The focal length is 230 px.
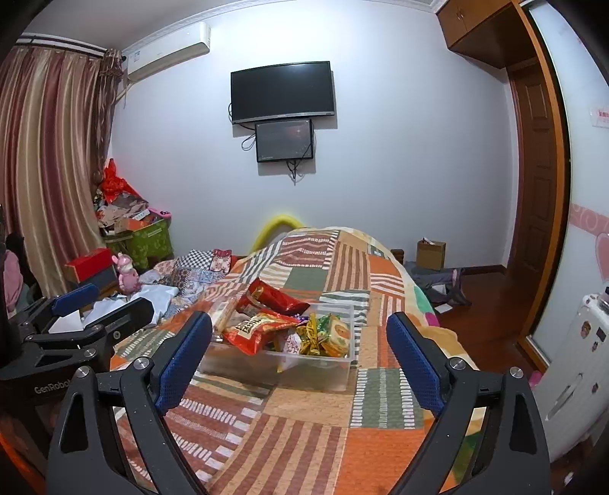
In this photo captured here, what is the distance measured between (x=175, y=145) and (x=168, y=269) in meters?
1.089

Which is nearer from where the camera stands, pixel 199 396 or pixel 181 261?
pixel 199 396

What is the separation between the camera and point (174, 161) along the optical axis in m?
1.631

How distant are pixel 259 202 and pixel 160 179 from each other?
91.3 cm

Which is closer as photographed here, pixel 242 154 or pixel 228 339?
pixel 228 339

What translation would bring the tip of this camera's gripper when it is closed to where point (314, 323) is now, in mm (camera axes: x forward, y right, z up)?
(192, 23, -63)

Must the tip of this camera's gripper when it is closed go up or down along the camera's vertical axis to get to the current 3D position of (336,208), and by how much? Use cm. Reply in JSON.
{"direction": "up", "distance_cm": 36.0}

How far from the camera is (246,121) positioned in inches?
56.67

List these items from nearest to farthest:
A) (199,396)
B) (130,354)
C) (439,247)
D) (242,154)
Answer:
(199,396) < (130,354) < (439,247) < (242,154)

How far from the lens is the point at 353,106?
1402mm

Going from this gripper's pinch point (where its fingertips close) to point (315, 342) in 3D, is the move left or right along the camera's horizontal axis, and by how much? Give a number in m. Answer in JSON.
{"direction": "right", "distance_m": 0.024}

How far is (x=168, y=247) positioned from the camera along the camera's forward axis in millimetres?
1779

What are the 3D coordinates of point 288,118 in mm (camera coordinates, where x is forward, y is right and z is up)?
(1427, -61, 922)

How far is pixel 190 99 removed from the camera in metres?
1.446

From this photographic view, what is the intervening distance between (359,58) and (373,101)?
1.242 ft

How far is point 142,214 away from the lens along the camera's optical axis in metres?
1.632

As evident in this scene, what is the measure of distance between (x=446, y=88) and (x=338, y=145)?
3.555 feet

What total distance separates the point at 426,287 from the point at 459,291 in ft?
0.843

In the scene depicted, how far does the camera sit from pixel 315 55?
127.4cm

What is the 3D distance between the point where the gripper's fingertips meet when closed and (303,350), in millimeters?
198

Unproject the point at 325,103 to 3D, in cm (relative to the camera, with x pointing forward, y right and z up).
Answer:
(136.0, 19.1, 101.4)

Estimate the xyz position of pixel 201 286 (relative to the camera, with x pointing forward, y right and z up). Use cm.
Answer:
(107.6, -46.6, -16.4)

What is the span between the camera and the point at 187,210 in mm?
1765

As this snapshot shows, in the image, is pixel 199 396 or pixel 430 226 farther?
pixel 430 226

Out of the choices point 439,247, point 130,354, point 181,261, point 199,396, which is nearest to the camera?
point 199,396

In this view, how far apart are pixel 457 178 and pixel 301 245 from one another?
5.034 ft

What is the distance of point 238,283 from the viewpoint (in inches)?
26.19
